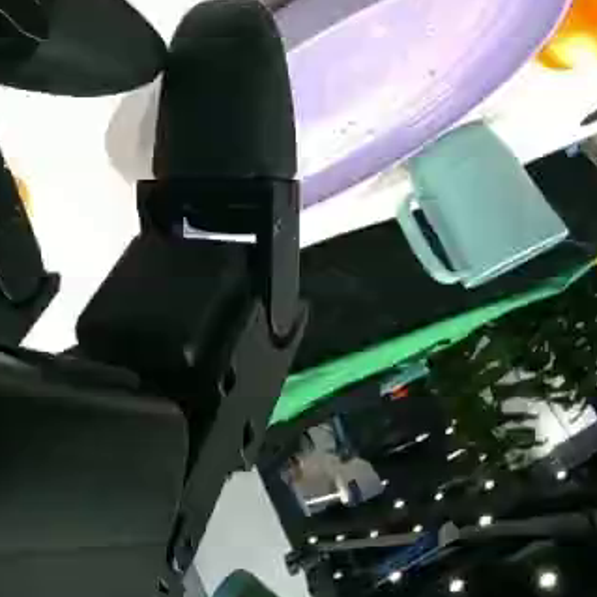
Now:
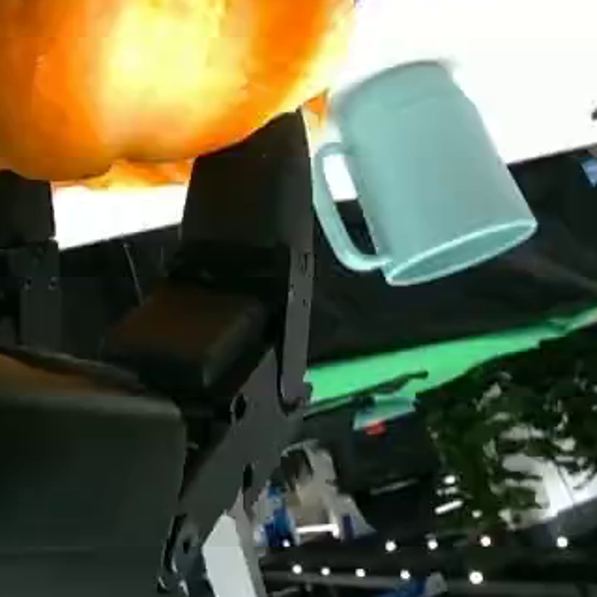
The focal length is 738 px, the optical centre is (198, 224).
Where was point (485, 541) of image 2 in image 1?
[489, 485]
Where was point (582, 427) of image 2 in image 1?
[570, 363]
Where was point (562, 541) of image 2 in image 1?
[562, 474]
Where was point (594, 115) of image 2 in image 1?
[582, 122]
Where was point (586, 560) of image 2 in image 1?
[587, 488]
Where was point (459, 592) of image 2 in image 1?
[471, 537]
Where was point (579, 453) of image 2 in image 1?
[569, 388]
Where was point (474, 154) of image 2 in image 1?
[518, 188]
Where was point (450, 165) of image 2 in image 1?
[503, 199]
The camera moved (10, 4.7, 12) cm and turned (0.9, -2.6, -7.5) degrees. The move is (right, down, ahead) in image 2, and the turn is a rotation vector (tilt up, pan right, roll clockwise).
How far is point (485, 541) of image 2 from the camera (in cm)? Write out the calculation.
Match in image 1: (489, 485)
Lens distortion: small
Corrected for the turn = (489, 485) rotated by (-0.9, 2.6, 7.5) degrees = (492, 542)
Parallax in x = 492 - 485 = 7 px, too small to triangulate
Depth by eye ~ 370.2 cm
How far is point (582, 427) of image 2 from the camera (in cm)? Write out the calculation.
Match in image 1: (570, 363)
Lens distortion: small
Corrected for the turn = (570, 363) rotated by (-0.9, 2.6, 7.5) degrees = (591, 429)
Parallax in x = 591 - 582 = 9 px, too small to triangulate
Depth by eye ~ 339.7 cm
